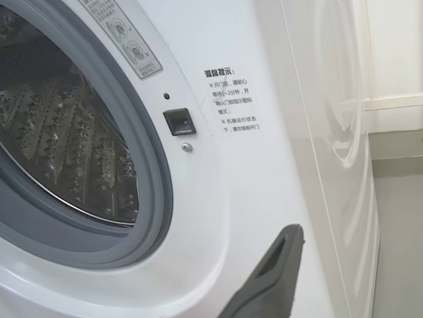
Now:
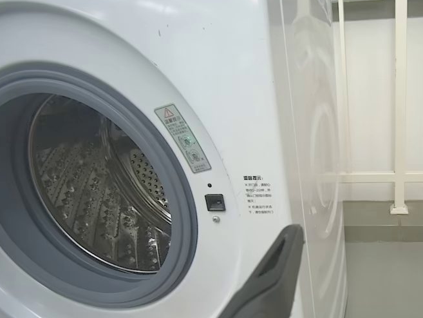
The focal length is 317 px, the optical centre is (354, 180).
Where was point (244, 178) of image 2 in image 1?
[206, 74]
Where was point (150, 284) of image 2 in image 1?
[130, 240]
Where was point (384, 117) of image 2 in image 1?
[410, 27]
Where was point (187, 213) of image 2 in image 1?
[148, 142]
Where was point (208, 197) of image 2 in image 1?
[168, 115]
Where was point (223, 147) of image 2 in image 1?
[165, 25]
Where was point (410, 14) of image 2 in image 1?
out of view
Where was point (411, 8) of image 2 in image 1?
out of view
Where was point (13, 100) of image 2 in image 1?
out of view
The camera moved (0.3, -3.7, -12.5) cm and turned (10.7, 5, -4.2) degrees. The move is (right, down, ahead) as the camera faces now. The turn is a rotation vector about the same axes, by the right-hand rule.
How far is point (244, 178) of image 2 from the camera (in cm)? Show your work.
Match in image 1: (206, 74)
Lens distortion: small
Corrected for the turn = (206, 74) rotated by (-10.7, -5, 4.2) degrees = (185, 122)
Shift in x = 185 - 244 = -59 px
Pixels from centre = 185 - 354 = -169 px
Depth = (focal length * move right - pixels from centre * move ahead) / shift = (317 * 0.3 - (-169) * (-12.5)) / (-59) = (95.1 - 2112.5) / (-59) = -2017.4 / (-59) = 34.2 cm
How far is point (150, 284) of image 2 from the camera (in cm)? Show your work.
Match in image 1: (130, 240)
Lens distortion: small
Corrected for the turn = (130, 240) rotated by (-10.7, -5, 4.2) degrees = (65, 291)
Shift in x = 65 - 150 = -85 px
Pixels from centre = 65 - 354 = -289 px
Depth = (focal length * move right - pixels from centre * move ahead) / shift = (317 * 0.3 - (-289) * (-12.5)) / (-85) = (95.1 - 3612.5) / (-85) = -3517.4 / (-85) = 41.4 cm
